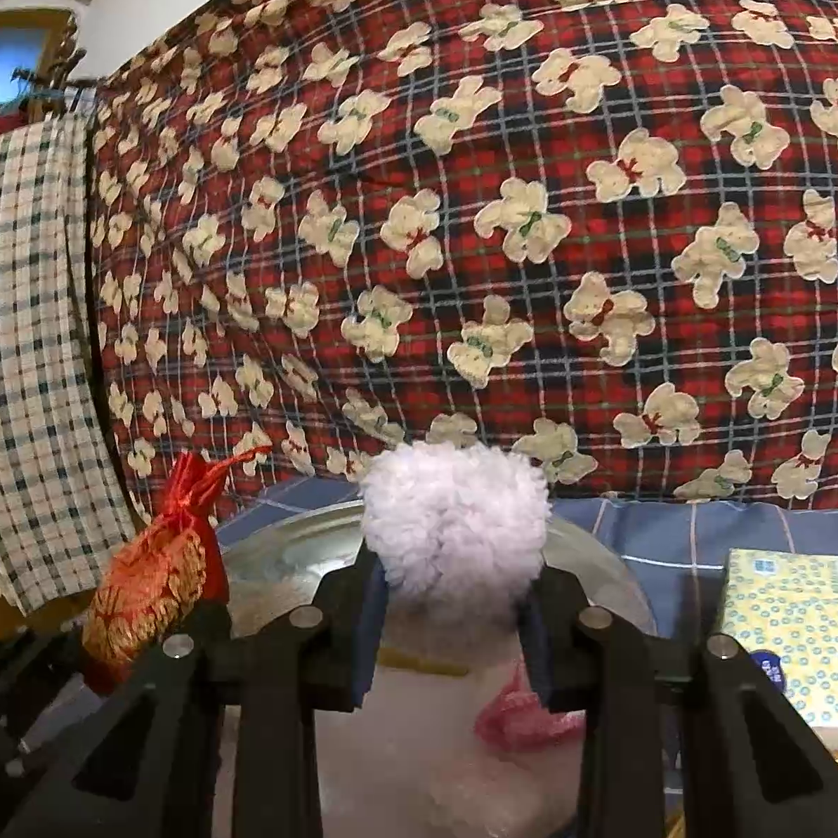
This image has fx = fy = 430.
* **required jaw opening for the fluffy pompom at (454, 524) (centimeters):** 4
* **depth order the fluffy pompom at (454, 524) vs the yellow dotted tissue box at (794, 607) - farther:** yellow dotted tissue box
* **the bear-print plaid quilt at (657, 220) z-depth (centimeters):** 27
